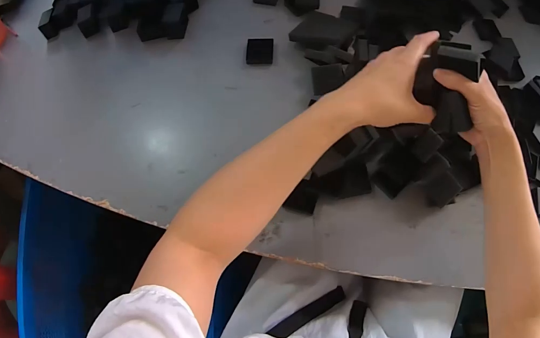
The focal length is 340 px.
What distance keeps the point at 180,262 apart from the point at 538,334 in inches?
14.57

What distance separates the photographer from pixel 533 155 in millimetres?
445

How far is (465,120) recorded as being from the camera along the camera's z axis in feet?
1.014

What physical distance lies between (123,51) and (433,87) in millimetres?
528

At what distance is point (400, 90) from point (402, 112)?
21mm

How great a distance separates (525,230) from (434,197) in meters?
0.159

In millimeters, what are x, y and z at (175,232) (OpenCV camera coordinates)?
(-90, 59, 302)

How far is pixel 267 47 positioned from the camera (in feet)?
1.770

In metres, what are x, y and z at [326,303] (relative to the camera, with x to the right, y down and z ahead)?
(0.085, 0.222, 0.515)

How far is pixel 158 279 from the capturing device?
0.284 metres

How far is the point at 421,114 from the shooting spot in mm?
316

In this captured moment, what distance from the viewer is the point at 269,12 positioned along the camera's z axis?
0.574 meters

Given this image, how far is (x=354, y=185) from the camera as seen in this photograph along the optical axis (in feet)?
1.453

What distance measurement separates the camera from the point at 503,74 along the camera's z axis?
1.632ft

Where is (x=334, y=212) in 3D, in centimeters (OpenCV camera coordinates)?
(8.8, 6.0, 45.6)

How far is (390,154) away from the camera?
1.488ft
